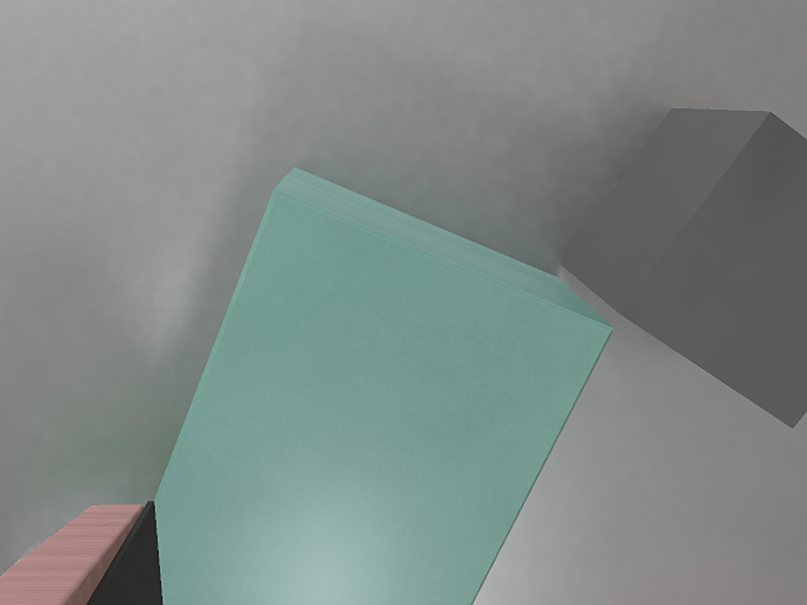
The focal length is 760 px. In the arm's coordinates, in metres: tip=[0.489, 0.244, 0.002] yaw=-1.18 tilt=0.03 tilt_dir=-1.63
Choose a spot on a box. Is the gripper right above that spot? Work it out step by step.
Box: at (367, 411)
Going straight down, the gripper lands at: (450, 403)
Error right in the image: about -0.016 m
Error up in the image: about -0.001 m
Image right, in the arm's axes = (cos(yaw), sin(yaw)) = (cos(-1.18), sin(-1.18)) = (0.381, -0.925)
Image up, in the arm's axes = (-sin(yaw), cos(yaw)) = (0.925, 0.381)
Move = error right * image right + error up * image up = -0.016 * (0.381, -0.925) + (-0.001) * (0.925, 0.381) = (-0.007, 0.014) m
Target = tip + move = (0.489, 0.244) + (-0.007, 0.014) = (0.482, 0.258) m
Distance to move = sqrt((-0.007)^2 + 0.014^2) = 0.016 m
Lined up (within 0.02 m)? 0.016 < 0.02, so yes
